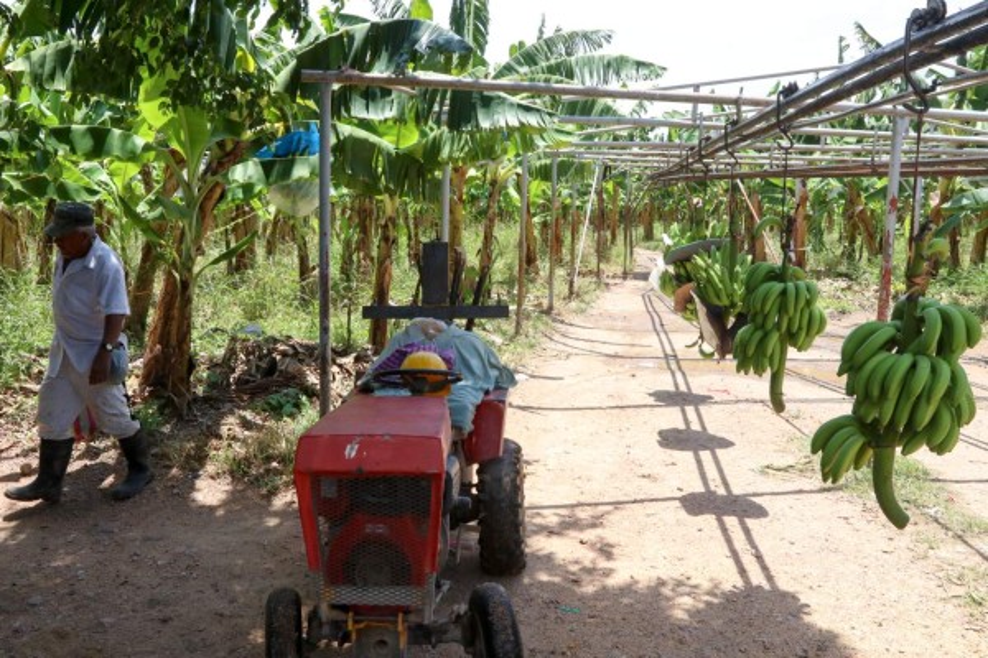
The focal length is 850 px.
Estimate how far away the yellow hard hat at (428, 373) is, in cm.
412.5
